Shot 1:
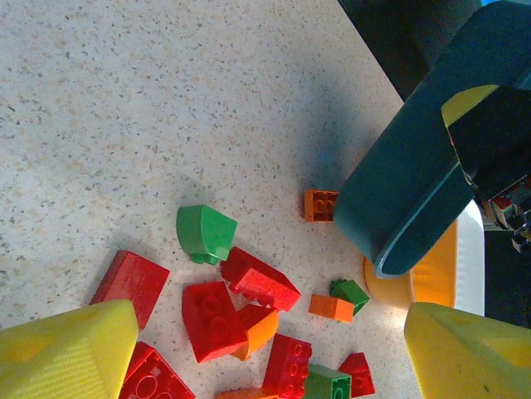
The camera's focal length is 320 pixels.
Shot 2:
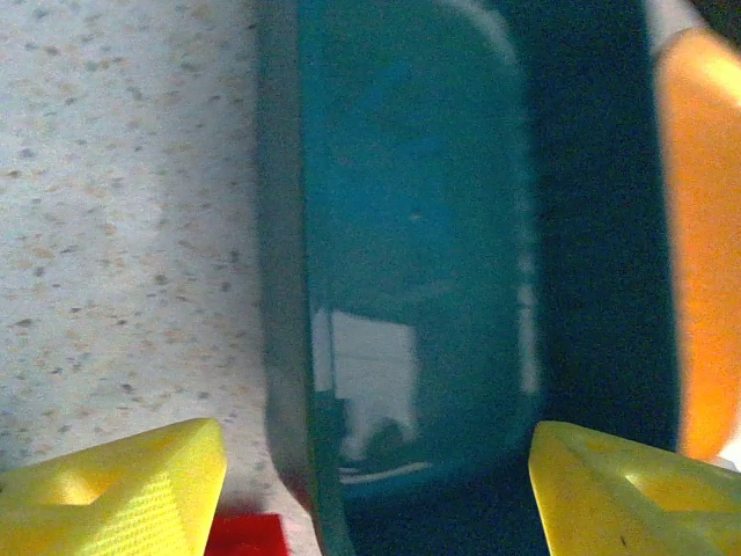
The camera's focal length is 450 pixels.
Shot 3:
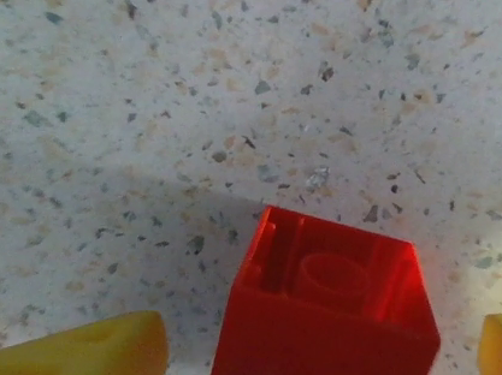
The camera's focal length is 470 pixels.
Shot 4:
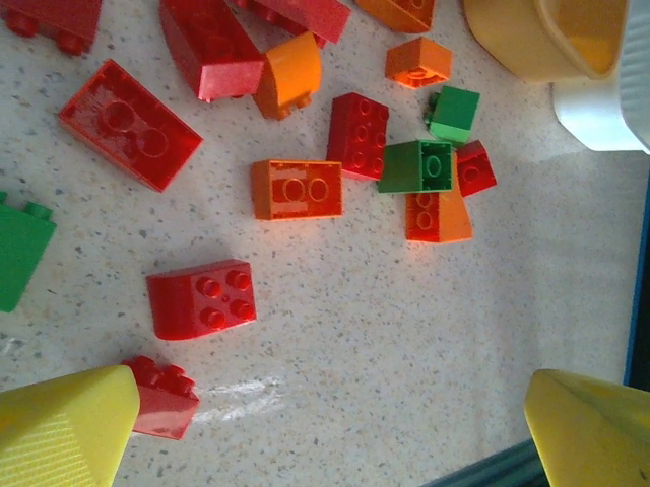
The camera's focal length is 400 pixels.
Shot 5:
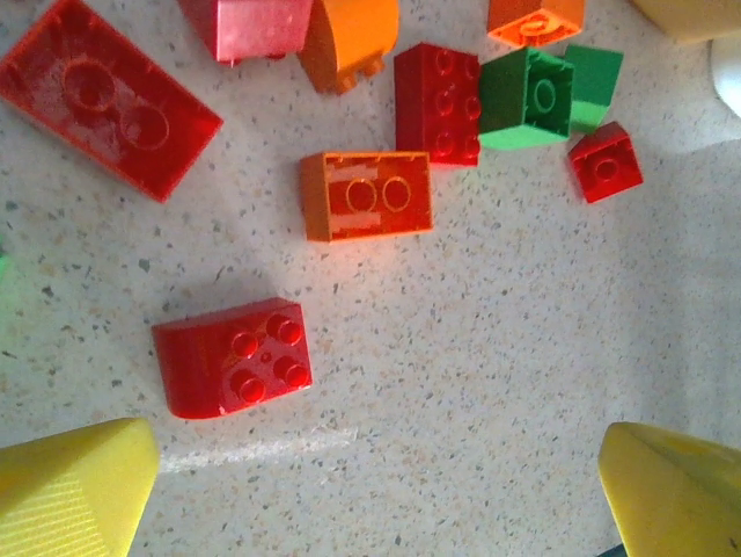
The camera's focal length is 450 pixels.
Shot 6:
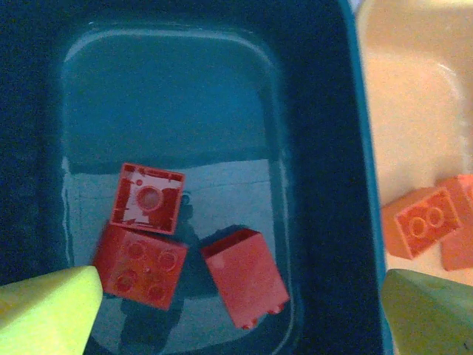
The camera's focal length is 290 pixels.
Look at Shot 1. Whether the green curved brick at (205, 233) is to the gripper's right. no
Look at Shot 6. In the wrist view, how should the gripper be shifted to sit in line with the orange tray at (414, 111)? 13.4 centimetres right; 1.8 centimetres up
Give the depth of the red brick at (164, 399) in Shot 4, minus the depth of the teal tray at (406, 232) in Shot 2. -3.0 centimetres
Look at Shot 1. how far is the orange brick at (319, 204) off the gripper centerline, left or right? 4.9 centimetres right
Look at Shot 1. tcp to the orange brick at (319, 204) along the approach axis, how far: 21.9 centimetres
